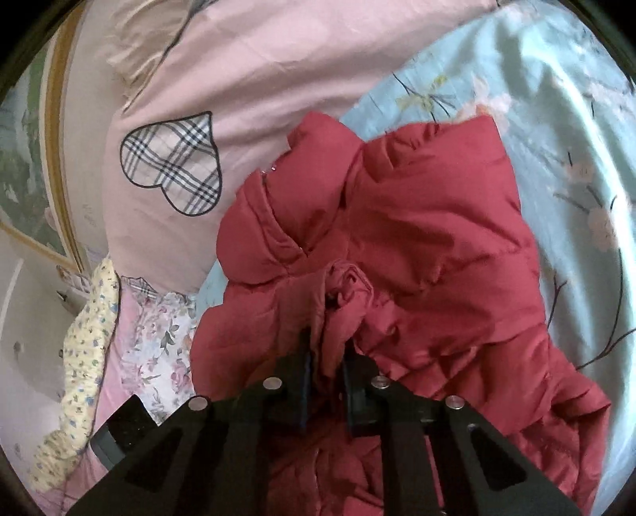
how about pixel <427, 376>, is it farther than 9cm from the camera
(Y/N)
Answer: Y
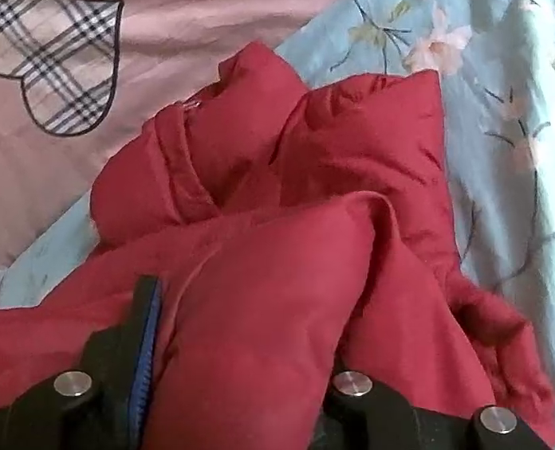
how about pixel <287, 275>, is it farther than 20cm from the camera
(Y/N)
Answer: N
